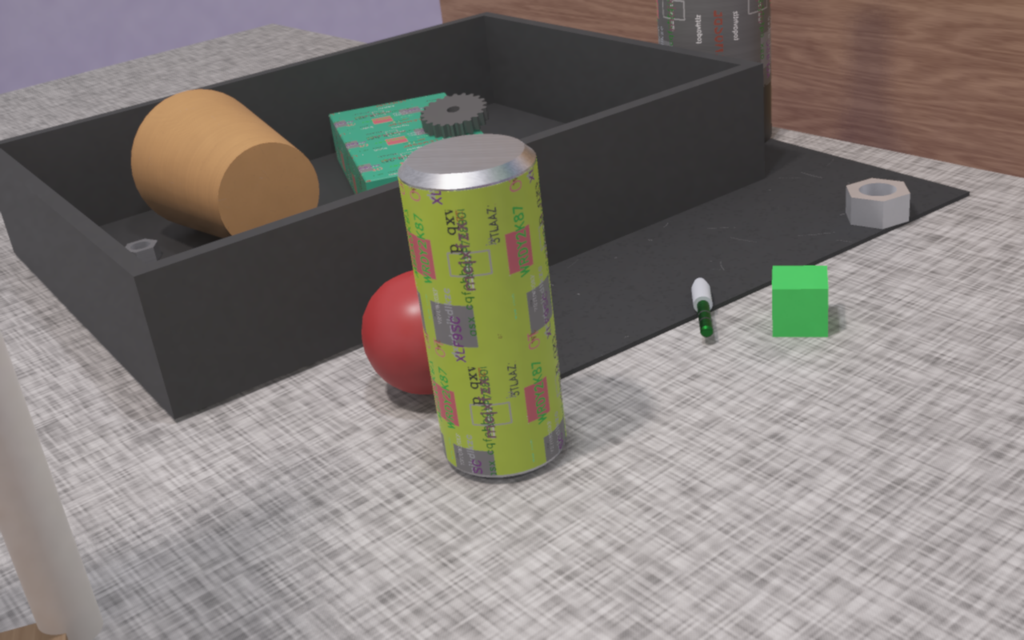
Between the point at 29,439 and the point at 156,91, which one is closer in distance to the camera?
the point at 29,439

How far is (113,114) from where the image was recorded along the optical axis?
2.528ft

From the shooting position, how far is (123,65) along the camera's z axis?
126.7 centimetres

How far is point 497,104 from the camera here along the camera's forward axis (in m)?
0.945

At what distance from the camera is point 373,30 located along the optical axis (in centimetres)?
388.3

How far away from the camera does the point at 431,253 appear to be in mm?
429

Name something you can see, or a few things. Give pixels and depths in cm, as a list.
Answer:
- plug (702, 306): 57.0 cm
- cup (218, 166): 65.2 cm

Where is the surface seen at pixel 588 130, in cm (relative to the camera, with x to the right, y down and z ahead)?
(4.3, -10.5, 63.8)

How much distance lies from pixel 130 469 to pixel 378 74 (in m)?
0.450

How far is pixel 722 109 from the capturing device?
694 millimetres

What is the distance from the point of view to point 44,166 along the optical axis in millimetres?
755

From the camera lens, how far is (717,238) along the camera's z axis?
66.1 centimetres

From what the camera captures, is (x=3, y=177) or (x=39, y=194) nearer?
(x=39, y=194)

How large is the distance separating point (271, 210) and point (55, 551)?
0.312m

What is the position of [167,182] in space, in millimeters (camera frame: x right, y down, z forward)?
(-208, -83, 691)

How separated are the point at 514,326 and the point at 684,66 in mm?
367

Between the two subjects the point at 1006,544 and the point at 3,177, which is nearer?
the point at 1006,544

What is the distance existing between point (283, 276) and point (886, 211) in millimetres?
334
